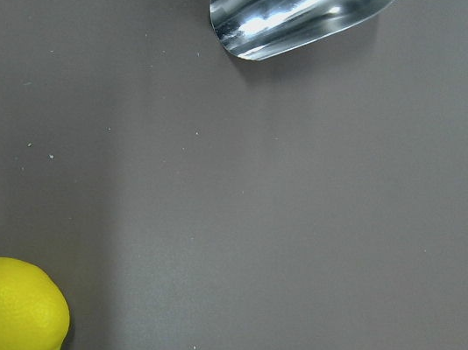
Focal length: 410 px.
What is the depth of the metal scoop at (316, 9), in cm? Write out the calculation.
Actual span ~ 12.4 cm
Edge pixels: (210, 9), (381, 9)
Span in the image = 381 - 210 = 171 px
Distance from the camera = focal length * actual span / span in the image = 410 * 12.4 / 171 = 29.7 cm
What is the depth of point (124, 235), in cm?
33.5
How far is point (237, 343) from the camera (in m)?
0.35
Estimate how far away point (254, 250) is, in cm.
33.9
